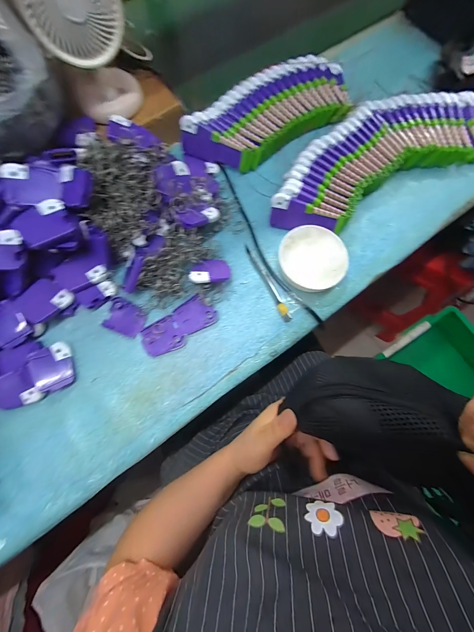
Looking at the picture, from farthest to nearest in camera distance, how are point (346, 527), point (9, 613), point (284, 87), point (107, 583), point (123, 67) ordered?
point (9, 613), point (284, 87), point (123, 67), point (107, 583), point (346, 527)

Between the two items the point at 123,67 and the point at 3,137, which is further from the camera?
the point at 123,67

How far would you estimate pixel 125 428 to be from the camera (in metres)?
0.345

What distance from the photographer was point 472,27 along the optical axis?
18.59 inches

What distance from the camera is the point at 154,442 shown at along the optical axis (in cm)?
34.0

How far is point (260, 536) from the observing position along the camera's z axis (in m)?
0.229

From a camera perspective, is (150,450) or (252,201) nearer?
(150,450)

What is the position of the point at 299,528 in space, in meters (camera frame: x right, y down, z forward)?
(0.060, 0.201, 0.232)

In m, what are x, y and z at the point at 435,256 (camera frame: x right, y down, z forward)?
(0.564, -0.170, 0.696)

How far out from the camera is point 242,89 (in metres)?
0.426

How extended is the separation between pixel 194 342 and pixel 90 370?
157 mm

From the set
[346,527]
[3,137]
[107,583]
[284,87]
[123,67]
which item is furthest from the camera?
[284,87]

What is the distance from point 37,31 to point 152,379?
17.20 inches

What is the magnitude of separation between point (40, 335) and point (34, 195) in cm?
19.3

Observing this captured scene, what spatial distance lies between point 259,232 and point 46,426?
431 millimetres

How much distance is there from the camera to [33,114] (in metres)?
0.306

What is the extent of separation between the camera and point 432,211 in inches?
17.04

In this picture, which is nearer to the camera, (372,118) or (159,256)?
(159,256)

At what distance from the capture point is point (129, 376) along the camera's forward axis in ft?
1.184

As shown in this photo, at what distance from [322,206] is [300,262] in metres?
0.094

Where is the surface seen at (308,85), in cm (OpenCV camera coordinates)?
(12.9, -41.6, 44.2)

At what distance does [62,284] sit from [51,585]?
72.7 cm

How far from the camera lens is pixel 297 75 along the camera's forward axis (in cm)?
44.0
